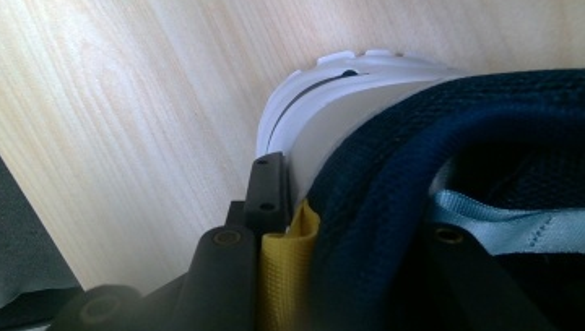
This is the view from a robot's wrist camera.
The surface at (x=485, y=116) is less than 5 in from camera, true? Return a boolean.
true
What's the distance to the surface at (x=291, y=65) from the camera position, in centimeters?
The surface at (x=291, y=65) has a depth from the camera of 14.6 cm.
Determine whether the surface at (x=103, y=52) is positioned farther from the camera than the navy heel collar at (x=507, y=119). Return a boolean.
true
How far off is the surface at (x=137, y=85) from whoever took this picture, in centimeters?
The estimated depth of the surface at (x=137, y=85) from the camera is 15.6 cm.
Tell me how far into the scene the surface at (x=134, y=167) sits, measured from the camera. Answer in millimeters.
The surface at (x=134, y=167) lies at roughly 167 mm from the camera.
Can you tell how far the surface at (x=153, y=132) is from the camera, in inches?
The surface at (x=153, y=132) has a depth from the camera of 6.3 in.
